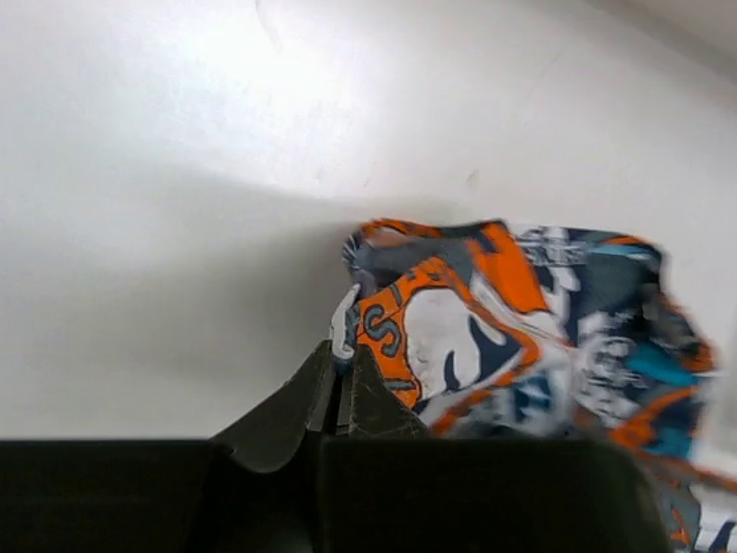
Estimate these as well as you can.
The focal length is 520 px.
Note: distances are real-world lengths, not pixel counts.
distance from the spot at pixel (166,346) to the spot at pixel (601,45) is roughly 0.41 m
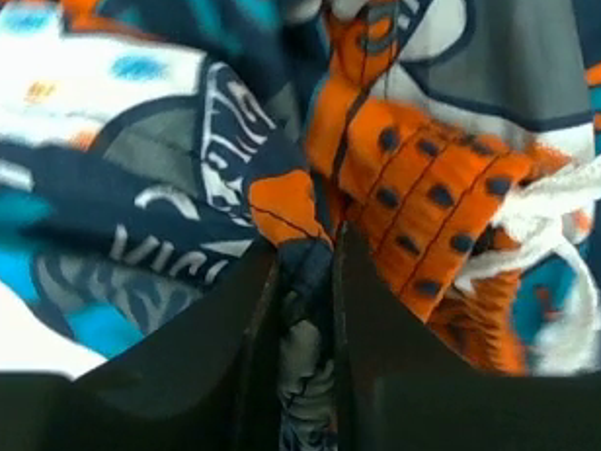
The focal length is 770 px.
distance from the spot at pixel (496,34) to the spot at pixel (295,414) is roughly 0.09 m
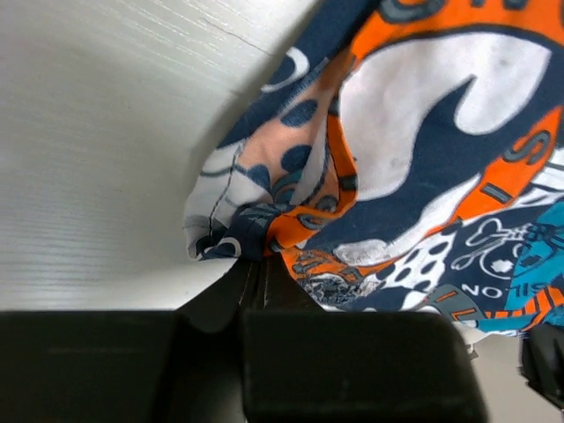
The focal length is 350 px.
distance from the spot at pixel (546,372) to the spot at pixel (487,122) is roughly 0.39 m
